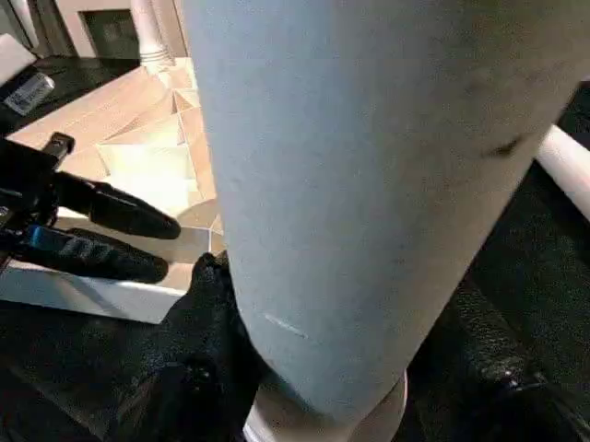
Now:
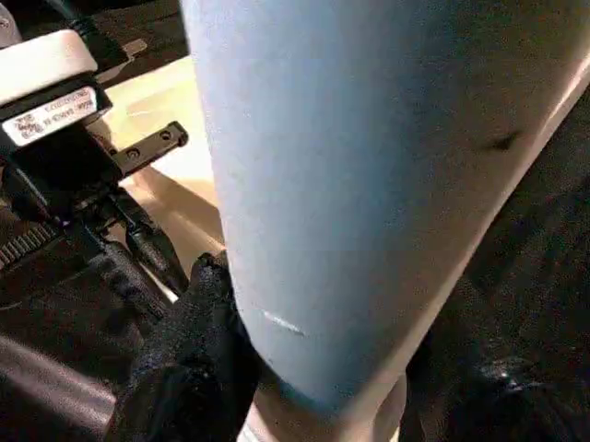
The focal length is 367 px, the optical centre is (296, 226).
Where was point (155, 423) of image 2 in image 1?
on the gripper
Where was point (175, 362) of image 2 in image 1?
on the gripper
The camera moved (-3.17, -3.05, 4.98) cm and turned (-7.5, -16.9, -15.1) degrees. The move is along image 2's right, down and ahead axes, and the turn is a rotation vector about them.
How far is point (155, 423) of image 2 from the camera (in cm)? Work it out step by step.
Same point in image 1: it moves with the camera, so can't triangulate
Estimated depth ≈ 5.6 cm
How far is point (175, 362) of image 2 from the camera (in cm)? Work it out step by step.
Same point in image 1: it moves with the camera, so can't triangulate
Estimated depth ≈ 6.4 cm
